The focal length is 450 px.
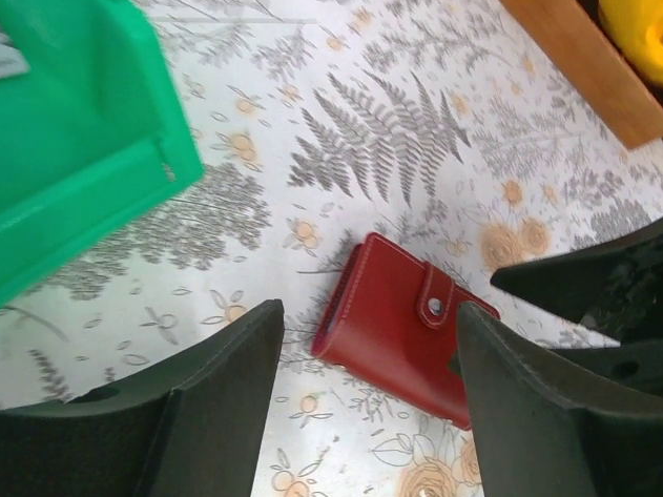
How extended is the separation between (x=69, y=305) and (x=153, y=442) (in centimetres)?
15.9

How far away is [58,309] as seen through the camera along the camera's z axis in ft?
0.66

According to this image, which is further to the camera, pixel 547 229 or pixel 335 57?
pixel 547 229

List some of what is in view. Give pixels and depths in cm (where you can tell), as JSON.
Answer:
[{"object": "green bin", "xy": [56, 175]}, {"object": "wallet", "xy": [393, 324], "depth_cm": 23.8}]

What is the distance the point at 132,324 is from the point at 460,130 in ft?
0.85

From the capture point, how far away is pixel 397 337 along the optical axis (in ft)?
0.78

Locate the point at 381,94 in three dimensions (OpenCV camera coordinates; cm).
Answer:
(3.6, -10.8, 31.4)

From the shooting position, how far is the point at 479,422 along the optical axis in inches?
4.57

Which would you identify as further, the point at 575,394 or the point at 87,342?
the point at 87,342

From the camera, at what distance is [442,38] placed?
1.184 ft

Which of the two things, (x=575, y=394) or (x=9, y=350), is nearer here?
(x=575, y=394)

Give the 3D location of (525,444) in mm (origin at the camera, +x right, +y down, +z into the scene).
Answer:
(37, 37, 81)

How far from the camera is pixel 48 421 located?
46 millimetres

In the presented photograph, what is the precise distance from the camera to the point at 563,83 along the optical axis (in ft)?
1.39

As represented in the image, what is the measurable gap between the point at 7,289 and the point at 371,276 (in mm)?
152

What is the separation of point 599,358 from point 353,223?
15.4 cm

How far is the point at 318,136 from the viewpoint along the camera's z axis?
281 millimetres

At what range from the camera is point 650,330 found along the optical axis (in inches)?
8.33
